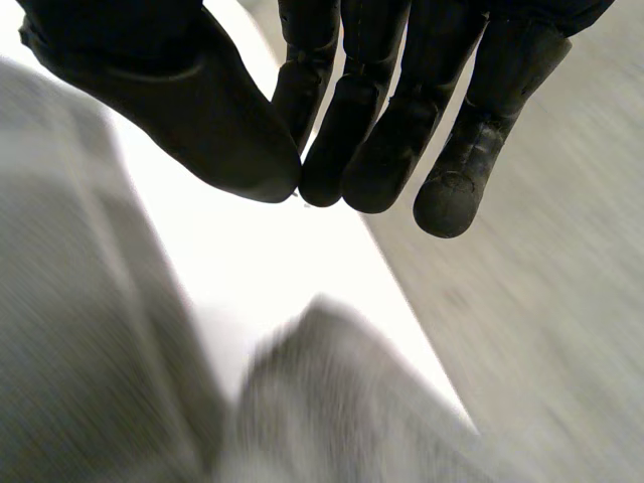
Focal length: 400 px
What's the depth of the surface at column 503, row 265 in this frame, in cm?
57.3 cm
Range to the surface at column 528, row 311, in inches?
21.8 in
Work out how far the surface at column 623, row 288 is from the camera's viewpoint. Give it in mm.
497 mm
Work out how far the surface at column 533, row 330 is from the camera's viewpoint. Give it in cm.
54.9 cm
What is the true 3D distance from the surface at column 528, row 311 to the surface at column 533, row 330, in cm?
2.7 cm
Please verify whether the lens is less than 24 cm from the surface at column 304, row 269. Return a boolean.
False
